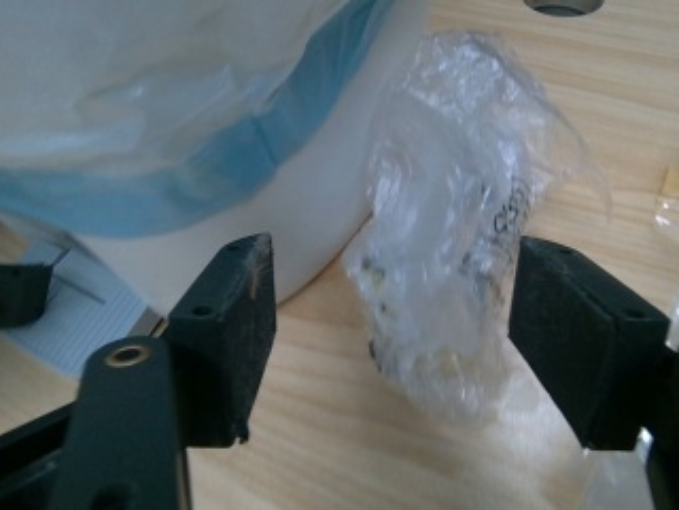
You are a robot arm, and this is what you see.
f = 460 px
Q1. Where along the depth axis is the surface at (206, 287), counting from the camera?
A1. 0.081m

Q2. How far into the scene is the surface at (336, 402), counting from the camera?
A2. 0.154m

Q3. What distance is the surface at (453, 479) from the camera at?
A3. 0.137m

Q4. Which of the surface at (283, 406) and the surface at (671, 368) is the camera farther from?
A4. the surface at (283, 406)

